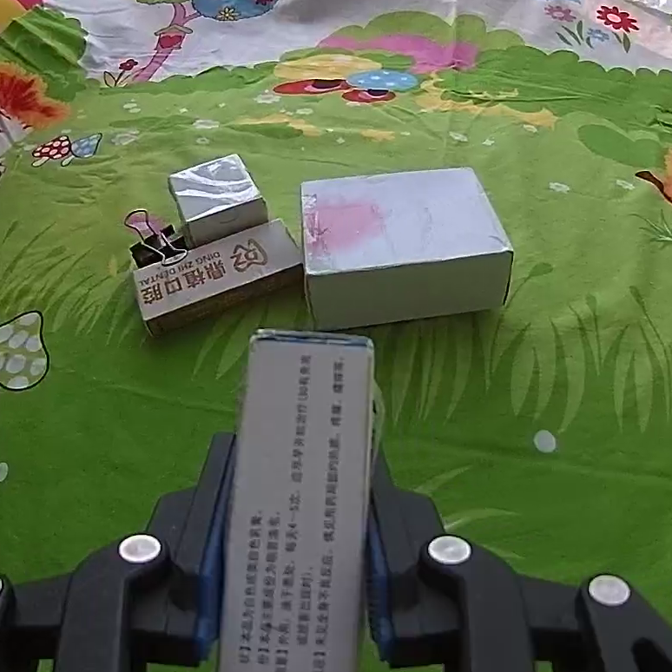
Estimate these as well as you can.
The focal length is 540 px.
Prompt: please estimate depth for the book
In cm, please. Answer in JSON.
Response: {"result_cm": null}

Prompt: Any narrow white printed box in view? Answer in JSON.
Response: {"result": true}

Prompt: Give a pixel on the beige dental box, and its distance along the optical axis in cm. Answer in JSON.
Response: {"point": [216, 284], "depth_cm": 24.3}

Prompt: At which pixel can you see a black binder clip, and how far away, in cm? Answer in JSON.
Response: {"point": [154, 247], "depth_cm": 26.3}

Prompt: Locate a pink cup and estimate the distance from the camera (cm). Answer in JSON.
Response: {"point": null, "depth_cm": null}

